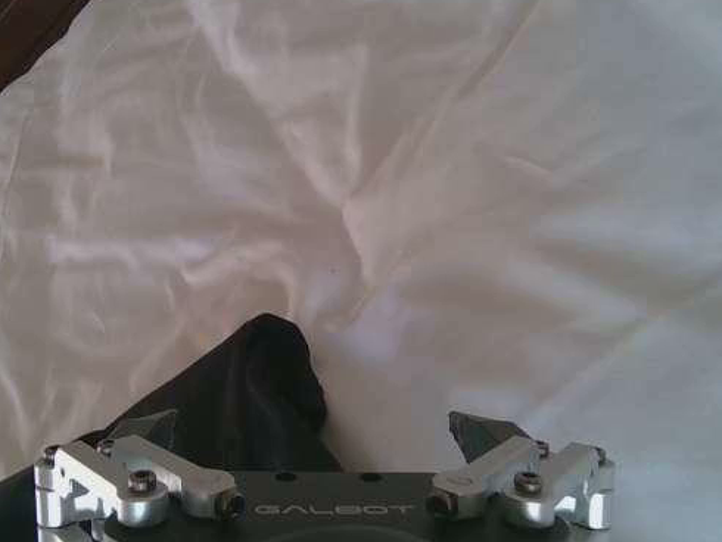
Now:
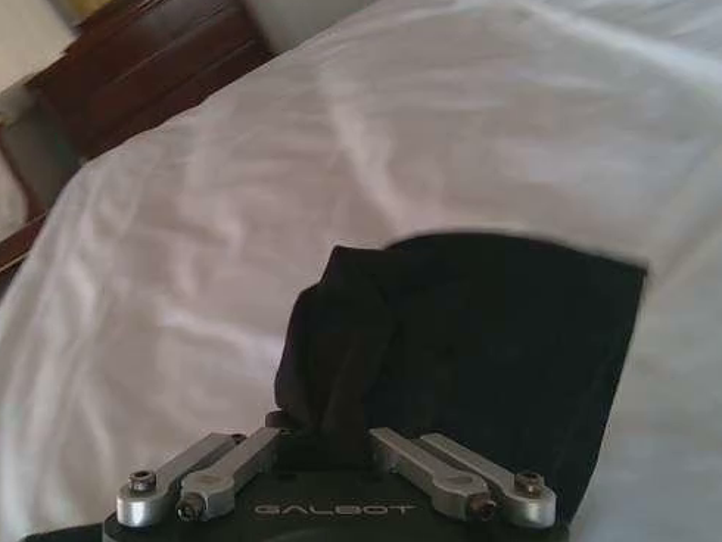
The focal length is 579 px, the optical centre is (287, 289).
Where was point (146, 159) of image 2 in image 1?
[21, 104]
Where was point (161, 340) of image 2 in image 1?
[54, 277]
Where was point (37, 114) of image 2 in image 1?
out of view
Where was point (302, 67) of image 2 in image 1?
out of view
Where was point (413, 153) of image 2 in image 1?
[259, 9]
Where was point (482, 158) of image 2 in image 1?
out of view
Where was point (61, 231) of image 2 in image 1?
out of view
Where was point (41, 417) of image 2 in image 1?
out of view
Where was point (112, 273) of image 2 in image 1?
[1, 227]
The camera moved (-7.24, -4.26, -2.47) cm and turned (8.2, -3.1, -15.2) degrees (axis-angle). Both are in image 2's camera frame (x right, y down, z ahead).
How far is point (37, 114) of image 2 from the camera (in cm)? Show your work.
Match in image 1: out of view, so can't triangulate
Depth by eye ≈ 304.0 cm
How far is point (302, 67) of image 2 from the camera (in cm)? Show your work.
Match in image 1: out of view, so can't triangulate
Depth by eye ≈ 122.9 cm
